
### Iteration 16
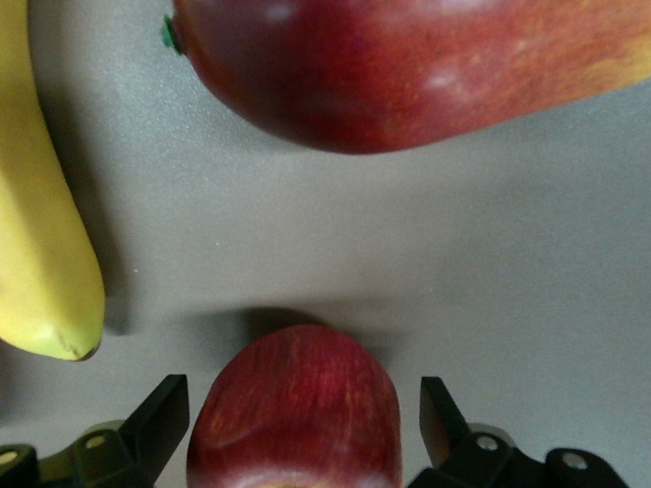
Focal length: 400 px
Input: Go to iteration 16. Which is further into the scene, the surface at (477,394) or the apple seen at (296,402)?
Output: surface at (477,394)

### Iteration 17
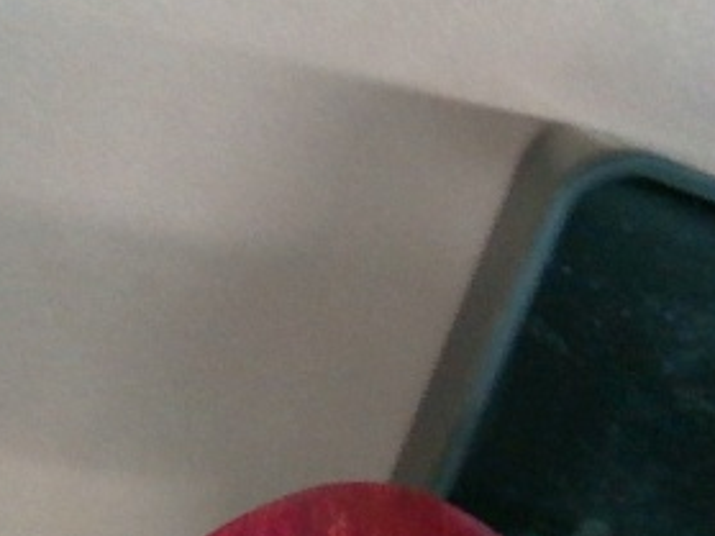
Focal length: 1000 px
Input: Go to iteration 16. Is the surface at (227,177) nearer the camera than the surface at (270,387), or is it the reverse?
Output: surface at (270,387)
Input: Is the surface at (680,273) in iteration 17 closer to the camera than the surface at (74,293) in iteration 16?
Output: no

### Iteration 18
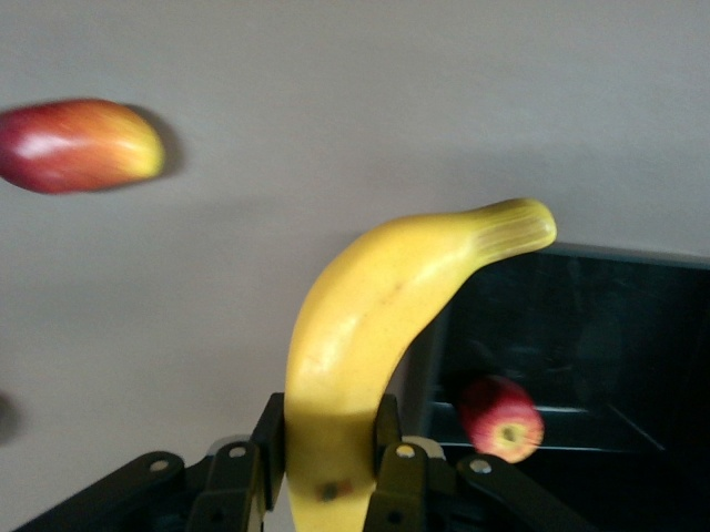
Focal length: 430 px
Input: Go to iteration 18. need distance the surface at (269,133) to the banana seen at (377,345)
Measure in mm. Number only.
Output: 270
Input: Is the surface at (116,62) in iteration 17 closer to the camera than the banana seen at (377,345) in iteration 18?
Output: no
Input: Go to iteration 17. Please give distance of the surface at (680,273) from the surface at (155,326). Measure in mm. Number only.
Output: 149
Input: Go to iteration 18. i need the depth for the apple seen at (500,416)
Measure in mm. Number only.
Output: 363
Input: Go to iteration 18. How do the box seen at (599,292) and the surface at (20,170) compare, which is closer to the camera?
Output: surface at (20,170)
